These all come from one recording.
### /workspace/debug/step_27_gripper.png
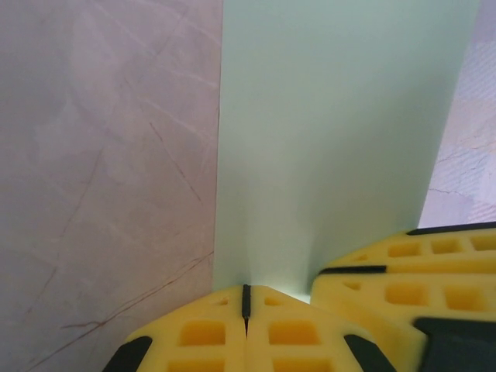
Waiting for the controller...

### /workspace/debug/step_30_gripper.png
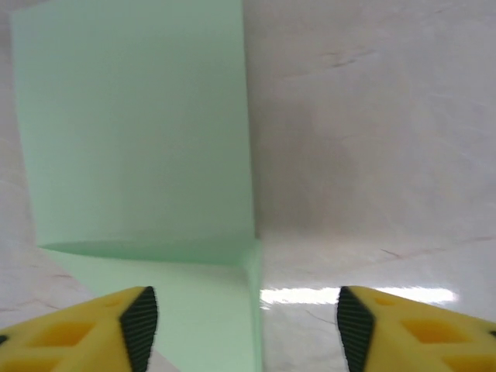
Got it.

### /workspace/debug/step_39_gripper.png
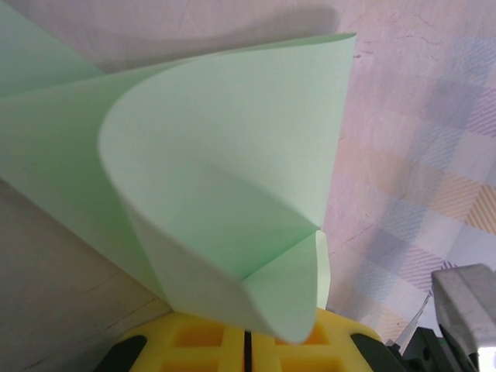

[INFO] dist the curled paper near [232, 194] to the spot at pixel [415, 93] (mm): 111
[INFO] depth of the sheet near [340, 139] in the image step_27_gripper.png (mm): 97
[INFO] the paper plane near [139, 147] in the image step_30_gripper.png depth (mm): 127
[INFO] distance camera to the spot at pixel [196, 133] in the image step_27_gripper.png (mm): 66
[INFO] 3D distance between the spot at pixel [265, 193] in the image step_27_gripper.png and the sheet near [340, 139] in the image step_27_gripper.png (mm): 32
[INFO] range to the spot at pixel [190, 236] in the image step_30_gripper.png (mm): 131
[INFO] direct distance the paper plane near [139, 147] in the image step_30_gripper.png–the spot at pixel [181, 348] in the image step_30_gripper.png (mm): 95
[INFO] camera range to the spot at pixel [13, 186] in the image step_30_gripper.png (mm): 136
